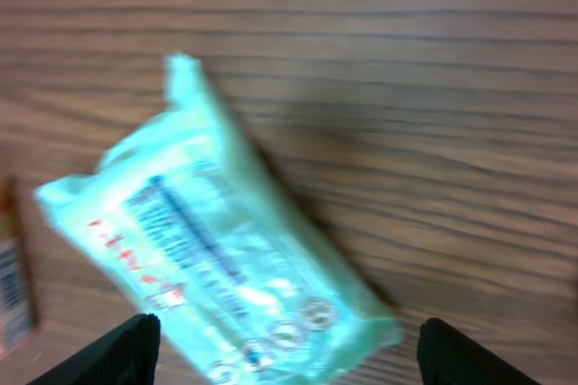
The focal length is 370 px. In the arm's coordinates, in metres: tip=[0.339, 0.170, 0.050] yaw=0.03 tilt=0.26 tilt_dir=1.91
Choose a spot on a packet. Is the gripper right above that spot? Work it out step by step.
Packet: pixel (183, 220)
Going straight down, the gripper lands at: (298, 280)
Error right in the image ≈ -0.041 m
Error up in the image ≈ 0.022 m
Image right, in the arm's axes = (cos(yaw), sin(yaw)) = (cos(0.03), sin(0.03)) = (1.000, 0.030)
Image up, in the arm's axes = (-sin(yaw), cos(yaw)) = (-0.030, 1.000)
Move = error right * image right + error up * image up = -0.041 * (1.000, 0.030) + 0.022 * (-0.030, 1.000) = (-0.042, 0.021) m
Target = tip + move = (0.339, 0.170) + (-0.042, 0.021) = (0.297, 0.191) m
Length of the move = sqrt((-0.042)^2 + 0.021^2) = 0.047 m
Lined up (within 0.02 m)? 0.047 >= 0.02, so no
